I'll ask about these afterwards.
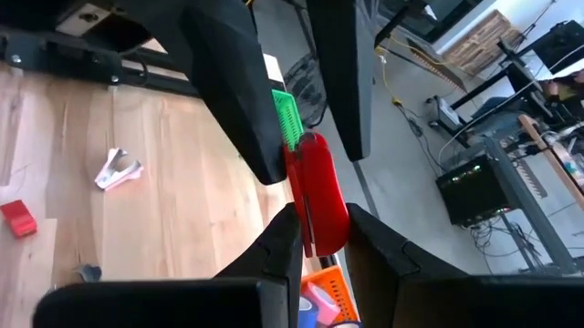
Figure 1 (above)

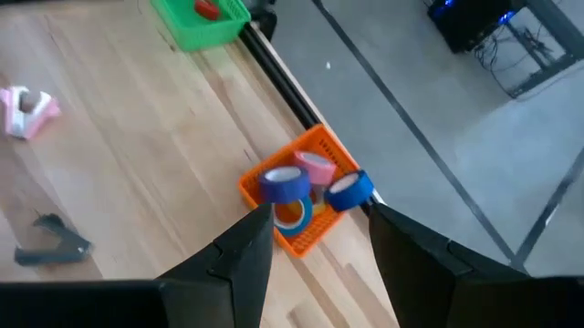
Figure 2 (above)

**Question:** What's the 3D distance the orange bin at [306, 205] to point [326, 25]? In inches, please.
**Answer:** 73.4

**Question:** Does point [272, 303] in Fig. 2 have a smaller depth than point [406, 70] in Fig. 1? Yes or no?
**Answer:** Yes.

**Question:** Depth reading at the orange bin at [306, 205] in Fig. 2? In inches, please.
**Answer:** 14.2

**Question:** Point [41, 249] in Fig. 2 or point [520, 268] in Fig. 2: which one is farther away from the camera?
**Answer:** point [520, 268] in Fig. 2

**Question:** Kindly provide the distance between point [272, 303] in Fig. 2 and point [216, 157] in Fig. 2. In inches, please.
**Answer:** 7.8

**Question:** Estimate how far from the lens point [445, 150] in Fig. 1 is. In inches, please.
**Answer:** 122.0

